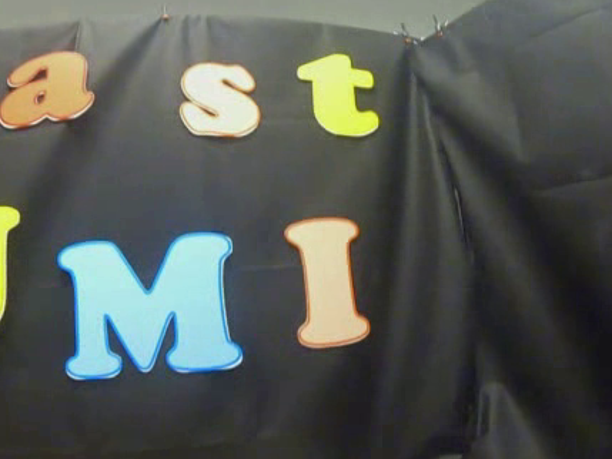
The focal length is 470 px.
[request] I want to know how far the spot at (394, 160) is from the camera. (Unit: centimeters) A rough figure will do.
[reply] 120
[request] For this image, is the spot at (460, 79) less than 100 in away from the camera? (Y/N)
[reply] Y
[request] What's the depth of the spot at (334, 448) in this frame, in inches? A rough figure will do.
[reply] 38
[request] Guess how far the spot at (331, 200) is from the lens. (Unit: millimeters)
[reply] 1118
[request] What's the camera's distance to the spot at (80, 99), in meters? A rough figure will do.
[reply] 0.96
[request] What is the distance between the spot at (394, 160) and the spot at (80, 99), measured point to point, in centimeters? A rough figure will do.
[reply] 81
